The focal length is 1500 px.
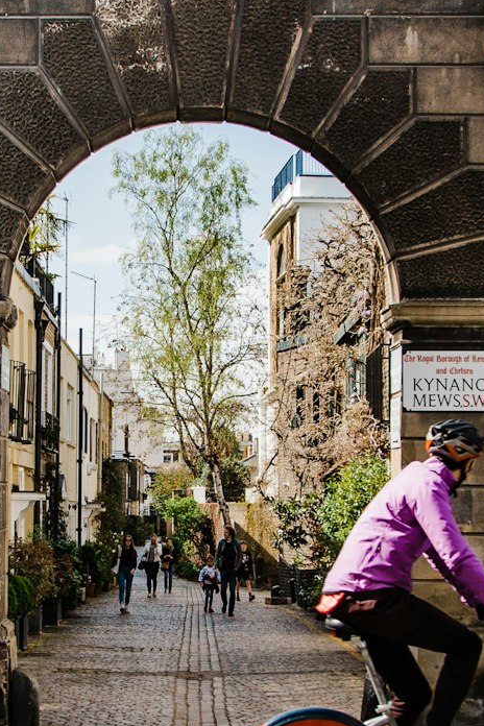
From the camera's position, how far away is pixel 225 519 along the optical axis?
45.1 meters

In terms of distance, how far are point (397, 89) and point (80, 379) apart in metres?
34.1

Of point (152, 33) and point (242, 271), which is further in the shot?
point (242, 271)

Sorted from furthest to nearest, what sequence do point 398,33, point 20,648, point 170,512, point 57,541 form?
point 170,512 → point 57,541 → point 20,648 → point 398,33

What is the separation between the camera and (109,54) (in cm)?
1146

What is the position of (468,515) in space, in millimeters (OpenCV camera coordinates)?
(1707, 1146, 11322)

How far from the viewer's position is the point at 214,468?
47.1 meters

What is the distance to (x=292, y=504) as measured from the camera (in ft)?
108

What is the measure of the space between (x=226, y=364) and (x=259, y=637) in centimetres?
2244

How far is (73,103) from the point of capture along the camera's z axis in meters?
11.5

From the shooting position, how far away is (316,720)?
6.38m

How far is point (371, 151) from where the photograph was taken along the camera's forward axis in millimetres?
11491

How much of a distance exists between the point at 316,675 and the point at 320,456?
581 inches

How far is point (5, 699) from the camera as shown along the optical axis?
11.0 metres

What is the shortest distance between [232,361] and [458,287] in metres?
34.8

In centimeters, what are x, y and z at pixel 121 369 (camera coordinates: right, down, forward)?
(-414, 22, 5160)

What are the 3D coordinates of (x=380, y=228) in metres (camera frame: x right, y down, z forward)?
(1.08, -1.05, 11.66)

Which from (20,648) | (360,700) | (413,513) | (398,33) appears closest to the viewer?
(413,513)

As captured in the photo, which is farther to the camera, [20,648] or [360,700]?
[20,648]

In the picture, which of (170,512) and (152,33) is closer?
(152,33)

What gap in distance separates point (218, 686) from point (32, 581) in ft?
27.6

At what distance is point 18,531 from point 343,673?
12.4 meters

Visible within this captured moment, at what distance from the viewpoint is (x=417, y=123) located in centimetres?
1147
